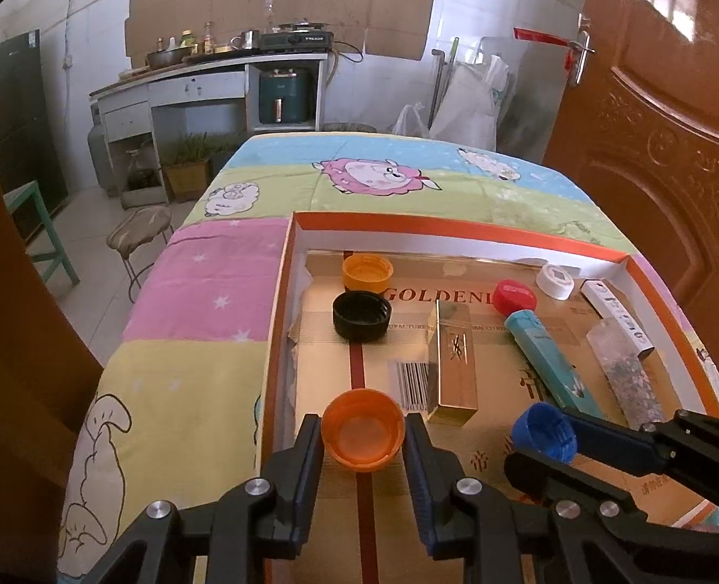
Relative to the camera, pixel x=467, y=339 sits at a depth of 6 inches.
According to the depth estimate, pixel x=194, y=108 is 58 inches from the camera.
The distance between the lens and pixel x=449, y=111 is 50 inches.
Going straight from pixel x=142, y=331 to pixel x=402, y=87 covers 76 inches.
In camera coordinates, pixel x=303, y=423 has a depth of 4 inches.
